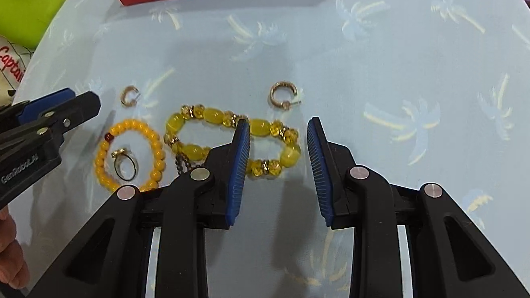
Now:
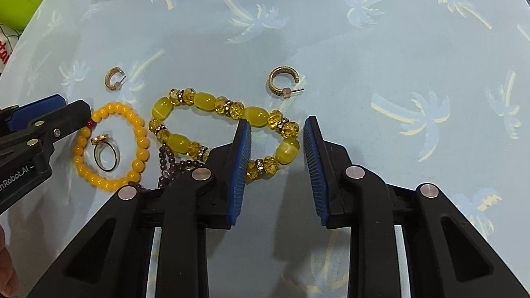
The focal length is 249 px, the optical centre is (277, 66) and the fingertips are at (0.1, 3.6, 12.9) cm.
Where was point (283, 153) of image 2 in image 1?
[286, 157]
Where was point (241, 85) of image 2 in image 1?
[245, 100]
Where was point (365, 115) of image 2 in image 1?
[359, 123]
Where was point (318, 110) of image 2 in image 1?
[319, 115]
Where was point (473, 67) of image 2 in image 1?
[465, 73]
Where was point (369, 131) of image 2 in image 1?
[362, 138]
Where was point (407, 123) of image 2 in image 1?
[397, 129]
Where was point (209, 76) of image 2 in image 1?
[217, 92]
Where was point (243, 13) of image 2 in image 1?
[244, 31]
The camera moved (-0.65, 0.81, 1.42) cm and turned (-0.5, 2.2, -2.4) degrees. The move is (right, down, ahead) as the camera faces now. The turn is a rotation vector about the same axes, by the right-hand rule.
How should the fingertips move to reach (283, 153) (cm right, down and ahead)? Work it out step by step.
In image 1: (286, 157)
Lens distortion: too large to triangulate
Depth by eye ≈ 11.8 cm
Right of the camera ≈ 0.3 cm
Down from the camera ≈ 4.3 cm
From the fingertips = (right, down, depth) − fingertips = (0.3, 4.3, 11.8) − (0.1, 3.6, 12.9) = (0.2, 0.7, -1.1) cm
Would closing now pinch that exact spot? yes
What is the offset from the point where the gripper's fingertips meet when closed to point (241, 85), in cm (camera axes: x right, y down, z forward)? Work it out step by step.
In image 1: (245, 100)
Lens distortion: small
Without the rotation = (245, 100) rotated by (0.5, -2.2, 2.4) degrees = (234, 96)
Parallax in y = 96 − 85 = 11 px
Pixels from centre = 96 − 66 = 30 px
Depth = (focal length × move down − pixels from centre × move ahead) / parallax = (249 × 0.81 − 30 × 1.42) / 11 = (201.69 − 42.6) / 11 = 159.09 / 11 = 14.5 cm
Right of the camera = (x − centre x) × depth / focal length = (241 − 277) × 14.5 / 249 = -2.1 cm
Down from the camera = (y − centre y) × depth / focal length = (85 − 66) × 14.5 / 249 = 1.1 cm
From the fingertips = (right, down, depth) − fingertips = (-2.1, 1.1, 14.5) − (0.1, 3.6, 12.9) = (-2.2, -2.5, 1.6) cm
Would closing now pinch that exact spot? no
